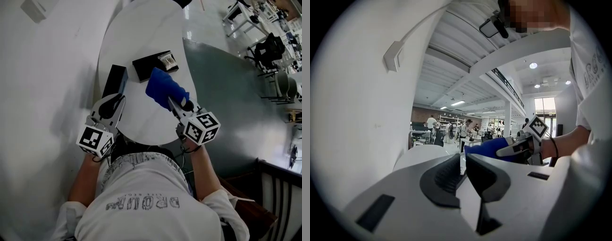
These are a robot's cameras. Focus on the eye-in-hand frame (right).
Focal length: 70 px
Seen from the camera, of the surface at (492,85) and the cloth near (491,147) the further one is the surface at (492,85).
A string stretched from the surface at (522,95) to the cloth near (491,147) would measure 24.7 feet.
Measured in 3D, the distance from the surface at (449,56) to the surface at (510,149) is 6.3 feet.
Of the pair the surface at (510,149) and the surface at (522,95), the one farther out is the surface at (522,95).
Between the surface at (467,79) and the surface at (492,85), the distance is 2.7 feet.
